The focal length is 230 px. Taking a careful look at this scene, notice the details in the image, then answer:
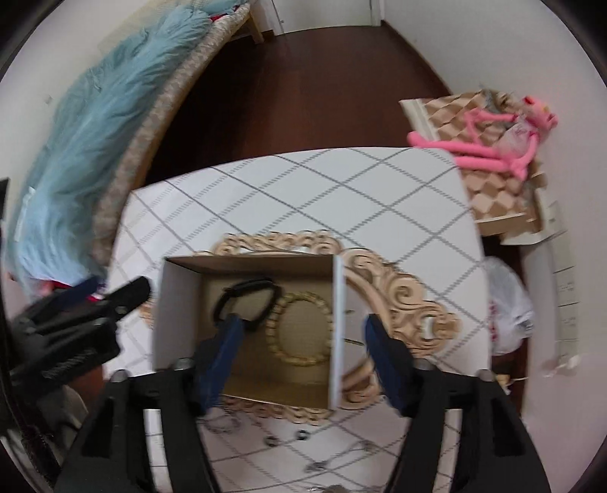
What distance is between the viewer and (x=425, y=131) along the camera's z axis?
520 millimetres

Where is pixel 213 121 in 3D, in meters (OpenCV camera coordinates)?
(-0.480, -0.736, 1.047)

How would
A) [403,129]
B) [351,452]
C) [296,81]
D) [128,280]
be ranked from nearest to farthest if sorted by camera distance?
[351,452] < [128,280] < [403,129] < [296,81]

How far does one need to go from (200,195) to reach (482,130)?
77.3cm

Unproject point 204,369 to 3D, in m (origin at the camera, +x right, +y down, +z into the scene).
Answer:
(-0.034, 0.039, 0.070)

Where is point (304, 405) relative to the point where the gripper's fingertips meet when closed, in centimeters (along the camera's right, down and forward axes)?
(0.1, 7.3, 2.0)

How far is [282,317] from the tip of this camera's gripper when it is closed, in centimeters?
11.5

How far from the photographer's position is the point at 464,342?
0.193 metres

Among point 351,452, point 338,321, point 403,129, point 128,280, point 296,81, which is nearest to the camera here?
point 338,321

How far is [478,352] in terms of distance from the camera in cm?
18.5

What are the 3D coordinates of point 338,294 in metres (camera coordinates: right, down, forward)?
(0.026, 0.027, 0.166)

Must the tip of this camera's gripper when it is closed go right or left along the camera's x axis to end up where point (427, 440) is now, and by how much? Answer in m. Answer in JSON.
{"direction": "right", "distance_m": 0.029}

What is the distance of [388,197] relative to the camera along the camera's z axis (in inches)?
10.05

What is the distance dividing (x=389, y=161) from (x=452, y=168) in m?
0.089

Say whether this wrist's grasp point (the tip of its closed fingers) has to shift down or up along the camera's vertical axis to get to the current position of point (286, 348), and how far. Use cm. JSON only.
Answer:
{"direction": "down", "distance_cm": 5.7}

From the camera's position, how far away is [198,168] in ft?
3.137

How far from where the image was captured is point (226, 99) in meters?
1.098

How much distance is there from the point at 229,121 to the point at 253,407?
122.5cm

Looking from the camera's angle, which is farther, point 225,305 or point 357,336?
point 225,305

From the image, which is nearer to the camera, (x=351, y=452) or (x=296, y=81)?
(x=351, y=452)

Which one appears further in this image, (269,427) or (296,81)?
(296,81)

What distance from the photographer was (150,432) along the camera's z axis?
8.85 inches

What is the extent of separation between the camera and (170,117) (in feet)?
1.925

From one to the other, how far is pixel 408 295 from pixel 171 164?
1.228 m

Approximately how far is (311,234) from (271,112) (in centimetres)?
100.3

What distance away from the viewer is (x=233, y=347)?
3.60 inches

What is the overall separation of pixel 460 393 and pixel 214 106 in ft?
4.967
